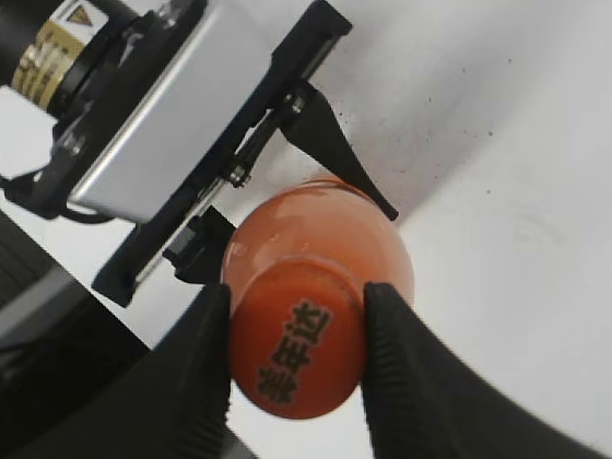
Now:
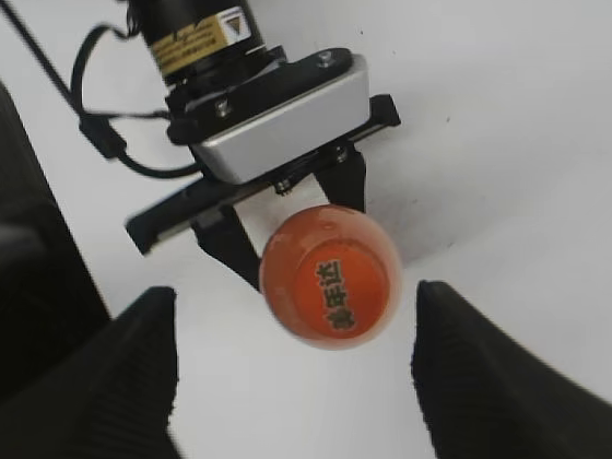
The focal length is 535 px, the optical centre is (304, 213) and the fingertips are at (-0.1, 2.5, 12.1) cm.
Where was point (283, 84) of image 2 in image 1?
[130, 78]
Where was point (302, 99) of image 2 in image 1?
[161, 86]
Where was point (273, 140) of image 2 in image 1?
[163, 146]
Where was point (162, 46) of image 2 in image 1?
[19, 84]
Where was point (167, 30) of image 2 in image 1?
[11, 64]
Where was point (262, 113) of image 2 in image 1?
[121, 128]
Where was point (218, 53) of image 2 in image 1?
[79, 59]
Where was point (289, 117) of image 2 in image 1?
[157, 115]
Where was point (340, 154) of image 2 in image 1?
[294, 103]
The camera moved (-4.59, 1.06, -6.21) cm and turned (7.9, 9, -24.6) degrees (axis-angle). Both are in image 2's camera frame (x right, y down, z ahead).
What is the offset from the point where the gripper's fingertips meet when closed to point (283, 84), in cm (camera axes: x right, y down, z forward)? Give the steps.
Match in image 1: (130, 78)
Lens distortion: small
Without the rotation = (130, 78) rotated by (-7.9, -9, 24.6) degrees = (102, 68)
Parallax in x = 102 - 283 = -181 px
Pixels from centre = 102 - 304 = -202 px
Depth = (focal length * move right - pixels from centre * move ahead) / parallax = (535 * (-4.59) - (-202) * (-6.21)) / (-181) = (-2455.65 - 1254.42) / (-181) = -3710.07 / (-181) = 20.5 cm
Right of the camera = (x - centre x) * depth / focal length = (283 - 304) * 20.5 / 535 = -0.8 cm
Down from the camera = (y - centre y) * depth / focal length = (84 - 213) * 20.5 / 535 = -4.9 cm
From the fingertips = (right, down, depth) - fingertips = (-0.8, -4.9, 20.5) - (-0.1, 2.5, 12.1) = (-0.7, -7.4, 8.4) cm
Between the fingers? no
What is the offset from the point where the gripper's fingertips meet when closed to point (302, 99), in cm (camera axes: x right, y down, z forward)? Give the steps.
Match in image 1: (161, 86)
Lens distortion: small
Without the rotation = (161, 86) rotated by (-7.9, -9, 24.6) degrees = (128, 90)
Parallax in x = 128 - 302 = -174 px
Pixels from centre = 128 - 304 = -176 px
Depth = (focal length * move right - pixels from centre * move ahead) / parallax = (535 * (-4.59) - (-176) * (-6.21)) / (-174) = (-2455.65 - 1092.96) / (-174) = -3548.61 / (-174) = 20.4 cm
Right of the camera = (x - centre x) * depth / focal length = (302 - 304) * 20.4 / 535 = -0.1 cm
Down from the camera = (y - centre y) * depth / focal length = (99 - 213) * 20.4 / 535 = -4.3 cm
From the fingertips = (right, down, depth) - fingertips = (-0.1, -4.3, 20.4) - (-0.1, 2.5, 12.1) = (0.0, -6.8, 8.3) cm
Between the fingers? no
